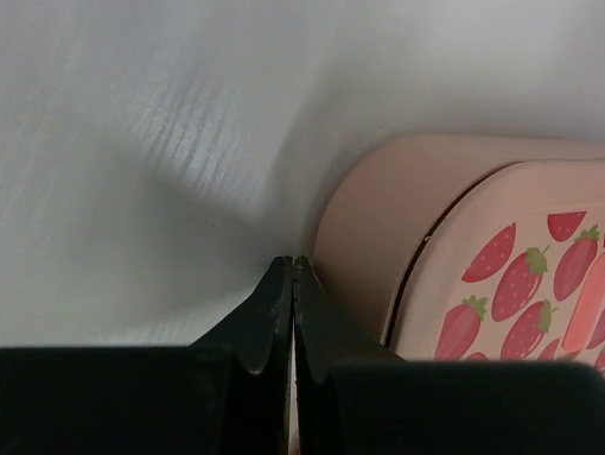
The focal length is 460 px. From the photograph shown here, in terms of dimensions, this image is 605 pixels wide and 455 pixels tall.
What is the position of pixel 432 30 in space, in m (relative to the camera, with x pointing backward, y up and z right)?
(-0.148, 0.064, 0.042)

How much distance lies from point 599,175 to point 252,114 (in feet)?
0.354

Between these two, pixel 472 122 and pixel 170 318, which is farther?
pixel 472 122

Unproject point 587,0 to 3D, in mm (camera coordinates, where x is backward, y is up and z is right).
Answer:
(-187, 92, 116)

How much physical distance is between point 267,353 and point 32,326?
0.237 ft

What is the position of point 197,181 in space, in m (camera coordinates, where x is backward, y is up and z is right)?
(-0.123, 0.012, -0.028)

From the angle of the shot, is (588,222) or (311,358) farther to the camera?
(588,222)

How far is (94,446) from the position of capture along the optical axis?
1.18 inches

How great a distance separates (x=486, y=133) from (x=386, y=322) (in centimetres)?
10.2

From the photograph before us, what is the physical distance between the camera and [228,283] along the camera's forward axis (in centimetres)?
14.2

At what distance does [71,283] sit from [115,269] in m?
0.011

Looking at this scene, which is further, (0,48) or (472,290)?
(472,290)

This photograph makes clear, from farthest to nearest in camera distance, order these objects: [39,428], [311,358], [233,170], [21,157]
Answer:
[233,170] > [21,157] > [311,358] > [39,428]

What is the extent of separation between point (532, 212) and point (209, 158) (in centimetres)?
9.0

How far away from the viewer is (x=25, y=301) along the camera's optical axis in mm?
110

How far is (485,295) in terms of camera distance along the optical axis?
13.4 cm

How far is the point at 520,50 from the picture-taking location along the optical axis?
0.176 metres

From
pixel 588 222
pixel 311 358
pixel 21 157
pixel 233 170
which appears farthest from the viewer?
pixel 588 222

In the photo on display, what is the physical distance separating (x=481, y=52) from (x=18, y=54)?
14.5 centimetres

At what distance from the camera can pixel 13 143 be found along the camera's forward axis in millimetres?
96

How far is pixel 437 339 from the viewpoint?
0.421 feet

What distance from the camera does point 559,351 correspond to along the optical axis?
17.6 cm

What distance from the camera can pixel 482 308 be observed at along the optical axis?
0.443 feet
